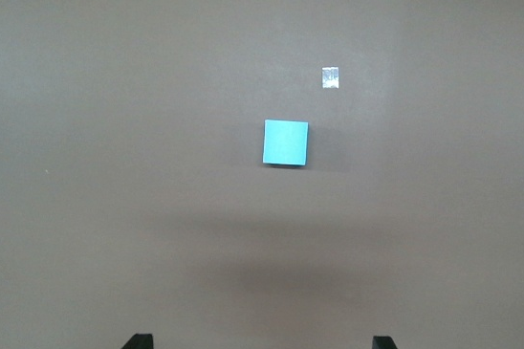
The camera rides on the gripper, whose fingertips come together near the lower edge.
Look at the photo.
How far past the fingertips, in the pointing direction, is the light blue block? 14.9 inches
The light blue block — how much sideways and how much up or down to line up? right 0.3 inches, up 4.6 inches
